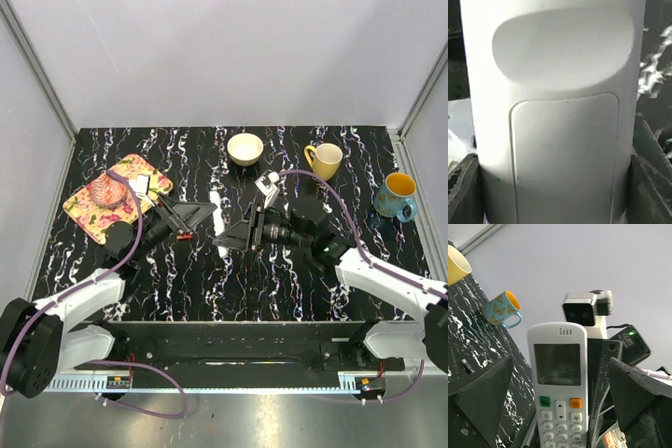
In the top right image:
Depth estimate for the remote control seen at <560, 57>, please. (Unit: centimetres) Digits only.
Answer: 10.6
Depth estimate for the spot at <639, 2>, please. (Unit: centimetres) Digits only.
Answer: 10.5
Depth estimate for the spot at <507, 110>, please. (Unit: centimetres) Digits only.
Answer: 11.3
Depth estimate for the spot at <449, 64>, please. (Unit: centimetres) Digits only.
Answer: 28.2
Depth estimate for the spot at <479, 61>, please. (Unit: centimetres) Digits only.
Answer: 10.9
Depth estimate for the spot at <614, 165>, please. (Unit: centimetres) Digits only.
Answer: 12.8
